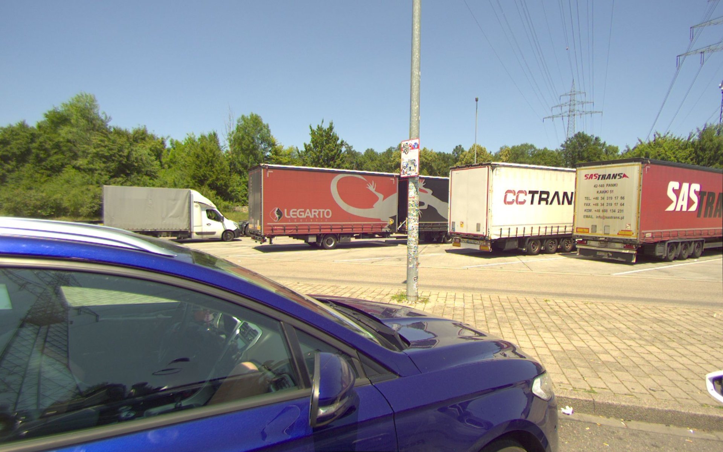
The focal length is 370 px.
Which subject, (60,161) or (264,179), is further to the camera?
(60,161)

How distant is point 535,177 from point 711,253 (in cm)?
920

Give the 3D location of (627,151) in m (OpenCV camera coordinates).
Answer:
(27.07, -7.62, 38.09)

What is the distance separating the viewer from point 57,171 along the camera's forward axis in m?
39.9

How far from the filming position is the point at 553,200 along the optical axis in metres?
18.1

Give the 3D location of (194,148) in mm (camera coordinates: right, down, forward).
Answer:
(-16687, -7558, 36494)

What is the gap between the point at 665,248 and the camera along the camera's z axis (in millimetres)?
15979

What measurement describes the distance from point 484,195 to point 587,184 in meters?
4.52

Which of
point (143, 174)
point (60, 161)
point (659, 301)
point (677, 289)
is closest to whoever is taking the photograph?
point (659, 301)

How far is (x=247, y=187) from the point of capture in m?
19.3

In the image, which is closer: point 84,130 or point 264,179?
point 264,179

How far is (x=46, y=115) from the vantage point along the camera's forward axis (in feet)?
138

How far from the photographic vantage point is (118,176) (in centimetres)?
3571

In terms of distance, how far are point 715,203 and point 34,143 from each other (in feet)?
181

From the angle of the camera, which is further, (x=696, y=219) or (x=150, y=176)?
(x=150, y=176)

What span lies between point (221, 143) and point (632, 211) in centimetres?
4280

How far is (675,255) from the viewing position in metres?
16.5

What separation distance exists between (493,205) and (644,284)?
701 centimetres

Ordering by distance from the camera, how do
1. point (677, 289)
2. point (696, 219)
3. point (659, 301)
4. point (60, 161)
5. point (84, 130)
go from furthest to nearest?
point (60, 161) > point (84, 130) > point (696, 219) > point (677, 289) > point (659, 301)

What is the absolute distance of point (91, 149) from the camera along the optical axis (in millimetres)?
35588

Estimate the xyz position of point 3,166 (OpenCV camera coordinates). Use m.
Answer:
(-35.80, -5.97, 36.81)

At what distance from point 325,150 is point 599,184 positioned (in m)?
32.3

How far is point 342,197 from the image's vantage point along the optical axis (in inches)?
765
